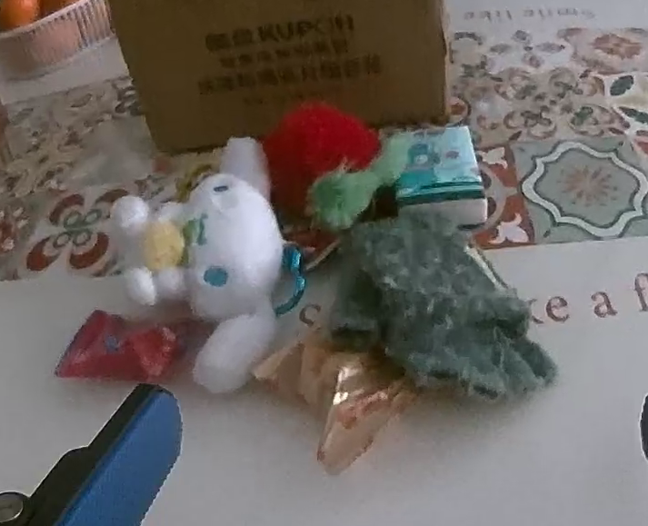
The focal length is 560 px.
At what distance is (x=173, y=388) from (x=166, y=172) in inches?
7.81

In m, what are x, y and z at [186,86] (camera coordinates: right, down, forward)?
(-0.103, -0.126, 0.389)

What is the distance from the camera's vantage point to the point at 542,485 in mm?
221

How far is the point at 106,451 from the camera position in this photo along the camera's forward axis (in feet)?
0.293

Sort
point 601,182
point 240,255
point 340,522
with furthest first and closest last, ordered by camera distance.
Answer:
point 601,182, point 240,255, point 340,522

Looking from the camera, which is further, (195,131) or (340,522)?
(195,131)

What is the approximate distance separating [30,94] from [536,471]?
2.202 feet

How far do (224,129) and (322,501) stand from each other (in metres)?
0.285

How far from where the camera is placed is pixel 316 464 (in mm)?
251

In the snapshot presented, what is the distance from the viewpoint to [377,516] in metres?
0.229

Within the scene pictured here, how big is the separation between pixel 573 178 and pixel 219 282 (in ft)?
0.769

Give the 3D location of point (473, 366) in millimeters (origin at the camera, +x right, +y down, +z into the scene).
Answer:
(63, 45, 231)

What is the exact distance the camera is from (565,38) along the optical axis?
1.551 feet

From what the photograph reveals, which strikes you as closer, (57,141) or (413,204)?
(413,204)

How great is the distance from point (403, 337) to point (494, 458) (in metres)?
0.071

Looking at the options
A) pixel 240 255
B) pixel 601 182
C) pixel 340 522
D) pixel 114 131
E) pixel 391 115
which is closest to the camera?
pixel 340 522

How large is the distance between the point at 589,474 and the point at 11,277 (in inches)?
15.81

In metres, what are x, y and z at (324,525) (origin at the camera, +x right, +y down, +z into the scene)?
(-0.003, 0.117, 0.231)

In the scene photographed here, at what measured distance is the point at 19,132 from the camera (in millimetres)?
546

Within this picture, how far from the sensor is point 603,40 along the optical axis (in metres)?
0.461

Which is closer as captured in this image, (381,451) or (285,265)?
(381,451)

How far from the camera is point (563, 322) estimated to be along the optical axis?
10.77 inches

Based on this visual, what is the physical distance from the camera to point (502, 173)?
1.173ft
